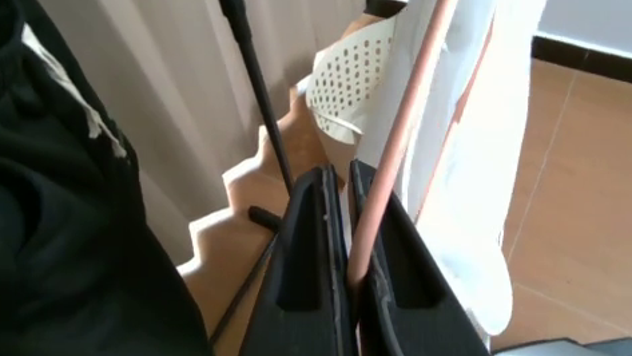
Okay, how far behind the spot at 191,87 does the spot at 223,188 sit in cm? 28.7cm
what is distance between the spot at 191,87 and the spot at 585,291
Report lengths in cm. 108.3cm
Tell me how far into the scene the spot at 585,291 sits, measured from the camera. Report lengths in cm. 109.3cm
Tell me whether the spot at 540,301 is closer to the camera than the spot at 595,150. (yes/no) Yes
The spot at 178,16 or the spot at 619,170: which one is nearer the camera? The spot at 178,16
